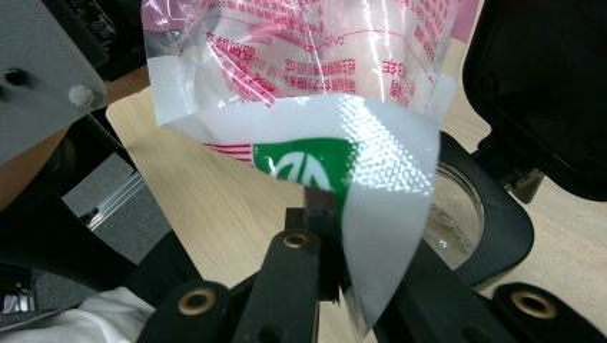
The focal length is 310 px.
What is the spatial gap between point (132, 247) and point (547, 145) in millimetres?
1283

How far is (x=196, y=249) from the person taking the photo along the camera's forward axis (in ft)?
0.865

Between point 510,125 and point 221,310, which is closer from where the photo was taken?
point 221,310

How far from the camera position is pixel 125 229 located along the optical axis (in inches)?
47.21

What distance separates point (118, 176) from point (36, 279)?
0.490 meters

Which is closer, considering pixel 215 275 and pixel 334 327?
pixel 334 327

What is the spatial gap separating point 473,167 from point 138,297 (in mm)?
335

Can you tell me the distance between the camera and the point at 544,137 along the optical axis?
4.46 inches

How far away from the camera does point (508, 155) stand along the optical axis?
0.423ft

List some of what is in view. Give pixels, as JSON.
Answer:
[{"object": "glass jar", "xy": [454, 215]}]

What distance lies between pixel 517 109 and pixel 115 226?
1.399m

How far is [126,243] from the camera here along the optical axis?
3.795 ft

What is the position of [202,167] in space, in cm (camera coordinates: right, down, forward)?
(-10.0, -0.3, 31.1)

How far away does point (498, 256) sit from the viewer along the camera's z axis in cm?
11.4

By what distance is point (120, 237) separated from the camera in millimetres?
1184

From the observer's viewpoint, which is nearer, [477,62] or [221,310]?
[221,310]

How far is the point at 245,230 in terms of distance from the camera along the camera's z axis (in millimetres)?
256

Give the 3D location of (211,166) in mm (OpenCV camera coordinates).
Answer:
(-91, -5, 307)
